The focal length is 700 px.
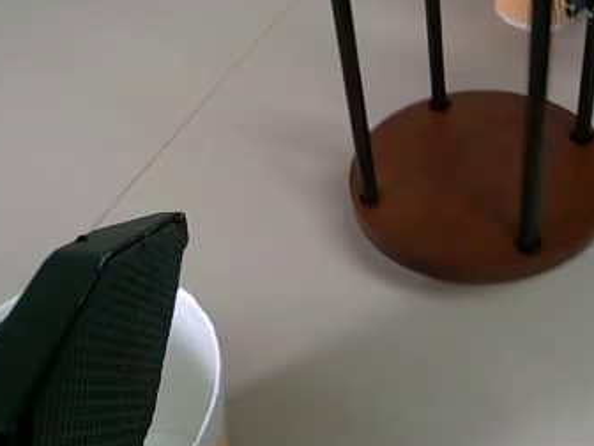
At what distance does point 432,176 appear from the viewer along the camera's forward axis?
314mm

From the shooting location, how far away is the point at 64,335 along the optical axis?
0.068m

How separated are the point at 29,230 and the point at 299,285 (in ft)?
0.447

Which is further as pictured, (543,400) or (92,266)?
(543,400)

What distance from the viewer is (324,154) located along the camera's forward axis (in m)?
0.348

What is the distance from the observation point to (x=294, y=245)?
0.314 meters

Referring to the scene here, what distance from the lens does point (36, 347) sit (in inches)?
2.60

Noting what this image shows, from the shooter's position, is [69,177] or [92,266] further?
[69,177]

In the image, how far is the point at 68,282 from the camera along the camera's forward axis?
74 millimetres

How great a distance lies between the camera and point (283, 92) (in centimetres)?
38.4

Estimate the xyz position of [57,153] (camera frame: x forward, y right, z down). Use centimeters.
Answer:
(37.4, -12.6, -3.7)

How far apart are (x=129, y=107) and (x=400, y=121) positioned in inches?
6.05

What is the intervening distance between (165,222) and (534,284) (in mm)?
222

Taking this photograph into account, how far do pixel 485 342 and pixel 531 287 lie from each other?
0.108ft

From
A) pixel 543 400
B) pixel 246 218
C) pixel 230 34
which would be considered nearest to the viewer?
pixel 543 400

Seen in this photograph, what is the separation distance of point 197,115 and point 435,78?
0.129 meters

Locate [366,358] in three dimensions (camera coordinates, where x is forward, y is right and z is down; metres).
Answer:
(0.275, 0.027, 0.053)

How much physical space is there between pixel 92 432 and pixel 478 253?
9.02 inches

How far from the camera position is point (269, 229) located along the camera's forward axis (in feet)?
1.056

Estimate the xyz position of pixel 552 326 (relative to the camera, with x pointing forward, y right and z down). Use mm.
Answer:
(272, 101, 41)

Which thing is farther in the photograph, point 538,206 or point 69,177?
point 69,177

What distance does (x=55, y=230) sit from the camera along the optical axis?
1.108 feet

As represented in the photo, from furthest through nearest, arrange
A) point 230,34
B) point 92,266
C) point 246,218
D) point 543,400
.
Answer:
1. point 230,34
2. point 246,218
3. point 543,400
4. point 92,266
